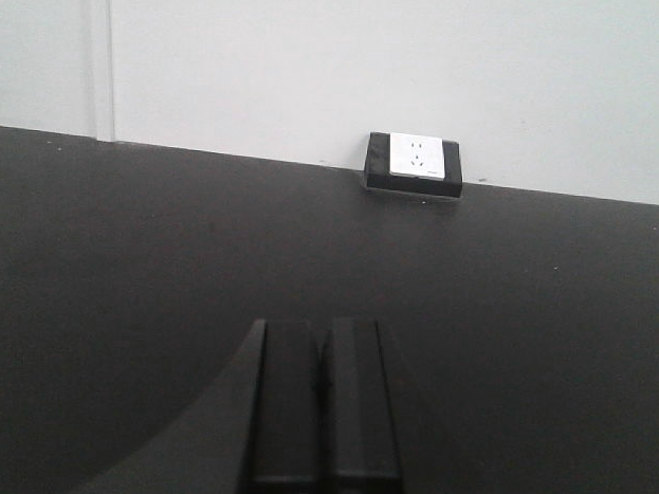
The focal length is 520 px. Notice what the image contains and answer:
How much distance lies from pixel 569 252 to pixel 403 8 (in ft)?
1.362

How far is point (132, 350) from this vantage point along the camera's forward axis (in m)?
0.385

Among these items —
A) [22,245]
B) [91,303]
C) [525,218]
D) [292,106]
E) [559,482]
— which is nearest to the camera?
[559,482]

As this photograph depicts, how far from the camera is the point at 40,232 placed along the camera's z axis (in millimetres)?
533

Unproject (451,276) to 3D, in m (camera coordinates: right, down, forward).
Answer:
(0.129, 0.031, 0.561)

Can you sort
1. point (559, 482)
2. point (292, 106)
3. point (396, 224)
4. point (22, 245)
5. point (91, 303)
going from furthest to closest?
point (292, 106) > point (396, 224) > point (22, 245) > point (91, 303) > point (559, 482)

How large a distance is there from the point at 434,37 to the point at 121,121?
0.509 m

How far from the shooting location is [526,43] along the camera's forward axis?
30.80 inches

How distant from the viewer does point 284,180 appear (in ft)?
2.535

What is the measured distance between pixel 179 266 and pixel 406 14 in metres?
0.514

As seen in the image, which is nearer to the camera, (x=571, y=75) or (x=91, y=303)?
(x=91, y=303)

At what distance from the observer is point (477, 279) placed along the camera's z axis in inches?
22.10

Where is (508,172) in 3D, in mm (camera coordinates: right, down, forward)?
(298, -124, 877)

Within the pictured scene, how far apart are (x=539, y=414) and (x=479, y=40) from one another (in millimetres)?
589

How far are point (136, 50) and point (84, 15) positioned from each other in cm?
8.6

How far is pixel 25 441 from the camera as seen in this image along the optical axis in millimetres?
302

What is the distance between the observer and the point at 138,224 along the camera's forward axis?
1.896 feet

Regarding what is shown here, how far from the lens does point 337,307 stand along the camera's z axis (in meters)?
0.476

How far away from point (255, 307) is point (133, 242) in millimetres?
168

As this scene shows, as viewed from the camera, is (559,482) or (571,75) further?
(571,75)

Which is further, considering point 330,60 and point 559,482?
point 330,60

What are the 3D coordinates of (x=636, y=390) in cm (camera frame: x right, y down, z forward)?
(24.0, 11.3, 42.4)

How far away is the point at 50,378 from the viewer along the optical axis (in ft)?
1.146
